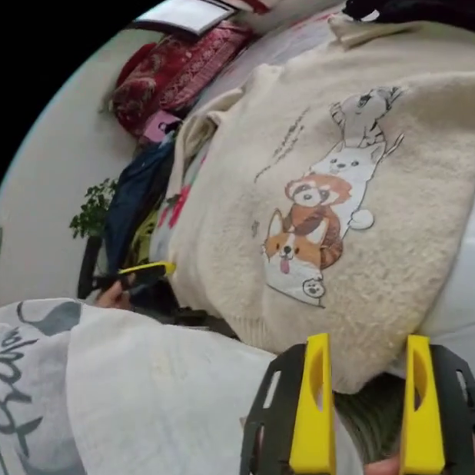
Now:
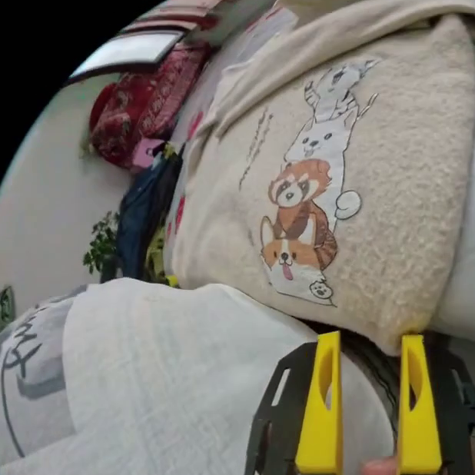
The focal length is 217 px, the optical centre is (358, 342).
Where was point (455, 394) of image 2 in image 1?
on the gripper
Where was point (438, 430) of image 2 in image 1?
on the gripper
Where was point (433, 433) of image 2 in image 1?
on the gripper
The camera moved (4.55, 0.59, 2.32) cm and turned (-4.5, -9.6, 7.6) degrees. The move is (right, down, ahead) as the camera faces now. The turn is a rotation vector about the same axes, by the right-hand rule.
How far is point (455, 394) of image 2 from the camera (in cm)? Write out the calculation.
In image 1: it moves with the camera, so can't triangulate
Estimated depth ~ 8.0 cm
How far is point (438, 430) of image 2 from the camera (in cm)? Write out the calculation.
In image 1: it moves with the camera, so can't triangulate
Estimated depth ~ 6.9 cm
